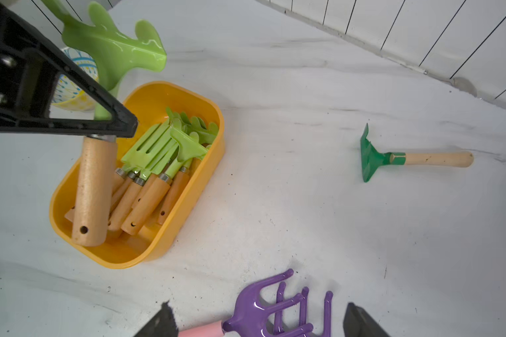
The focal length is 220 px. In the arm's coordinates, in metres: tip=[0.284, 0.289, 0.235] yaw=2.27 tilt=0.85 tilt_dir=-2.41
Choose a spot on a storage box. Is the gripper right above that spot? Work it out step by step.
Storage box: at (166, 97)
Spot straight below the gripper: (269, 299)
Gap right in the image: about -0.163 m
Gap up in the image: about 0.275 m
Image right, in the arm's axes = (cos(yaw), sin(yaw)) = (cos(2.27), sin(2.27)) = (-0.644, 0.765)
Image up, in the arm's axes = (-sin(yaw), cos(yaw)) = (-0.765, -0.644)
Move = gap right * image right + gap up * image up = -0.163 * (-0.644, 0.765) + 0.275 * (-0.765, -0.644) = (-0.105, -0.302) m
Goal = tip + move = (0.284, 0.289) + (-0.105, -0.302) = (0.179, -0.013) m
Length of the move = sqrt((-0.105)^2 + (-0.302)^2) = 0.320 m
Lined up (within 0.02 m)? 0.320 >= 0.02, so no
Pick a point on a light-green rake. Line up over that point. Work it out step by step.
Light-green rake: at (95, 187)
Spot straight below the gripper: (269, 299)
Gap right in the image: about -0.152 m
Gap up in the image: about 0.088 m
Image right, in the arm's axes = (cos(yaw), sin(yaw)) = (cos(2.27), sin(2.27)) = (-0.644, 0.765)
Image up, in the arm's axes = (-sin(yaw), cos(yaw)) = (-0.765, -0.644)
Move = gap right * image right + gap up * image up = -0.152 * (-0.644, 0.765) + 0.088 * (-0.765, -0.644) = (0.031, -0.173) m
Goal = tip + move = (0.284, 0.289) + (0.031, -0.173) = (0.315, 0.116) m
Length of the move = sqrt(0.031^2 + (-0.173)^2) = 0.176 m
Already lined up (within 0.02 m)? 0.176 >= 0.02, so no
